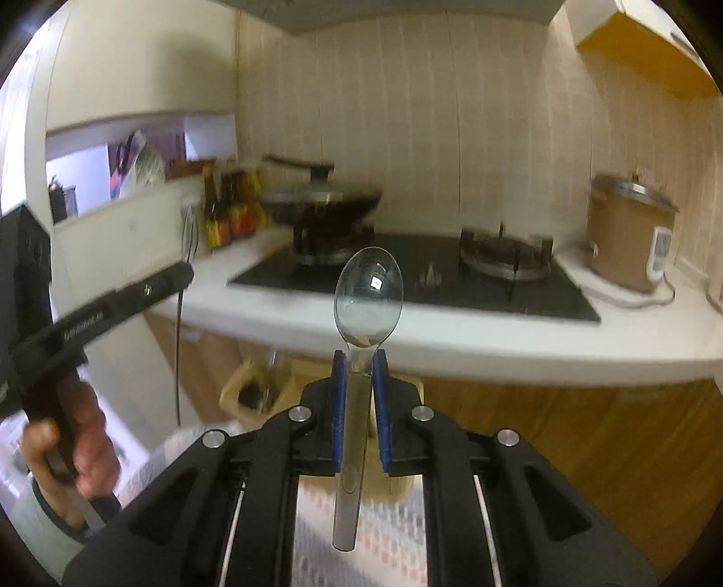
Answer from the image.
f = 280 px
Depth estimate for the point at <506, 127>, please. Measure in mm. 640 millimetres.
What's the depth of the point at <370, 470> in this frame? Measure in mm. 223 millimetres.
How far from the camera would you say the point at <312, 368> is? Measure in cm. 28 centimetres.
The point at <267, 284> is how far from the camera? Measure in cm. 54 centimetres.
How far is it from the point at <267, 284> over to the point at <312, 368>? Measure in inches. 12 inches.
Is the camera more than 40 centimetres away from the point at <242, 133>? Yes.
